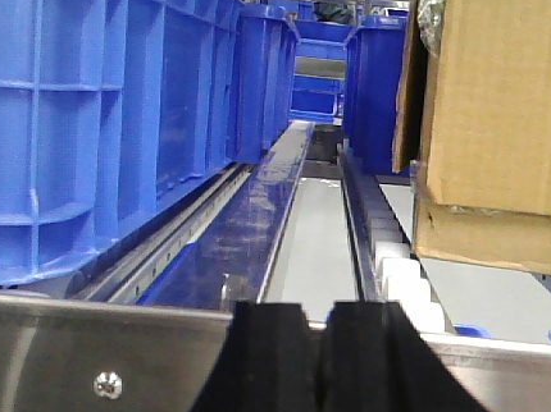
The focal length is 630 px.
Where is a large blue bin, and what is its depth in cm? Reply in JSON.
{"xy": [267, 46], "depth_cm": 65.8}
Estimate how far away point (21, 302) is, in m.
0.196
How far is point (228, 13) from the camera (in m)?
0.559
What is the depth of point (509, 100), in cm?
35.1
